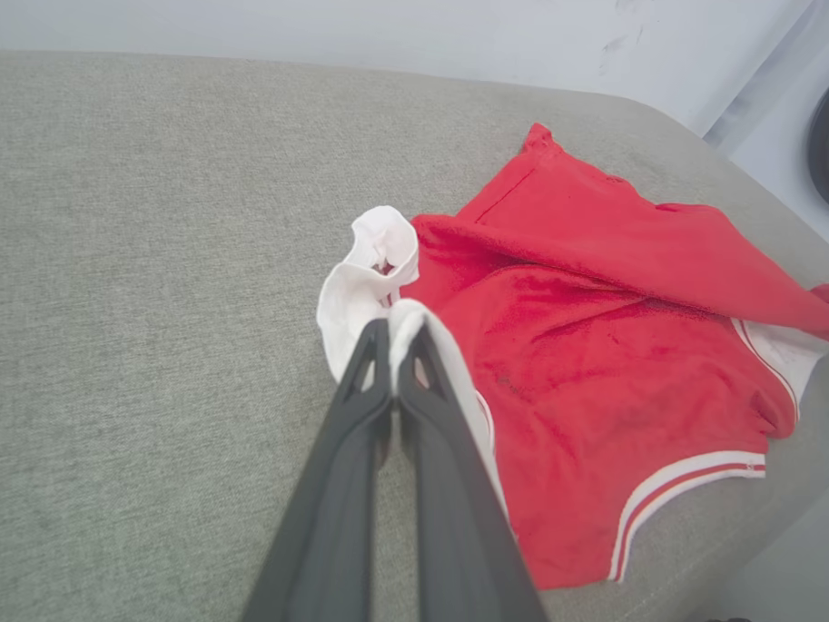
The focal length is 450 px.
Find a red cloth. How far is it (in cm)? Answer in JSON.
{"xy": [588, 284], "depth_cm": 27.4}
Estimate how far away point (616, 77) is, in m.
0.858
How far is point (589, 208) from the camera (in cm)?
34.4
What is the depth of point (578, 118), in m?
0.507
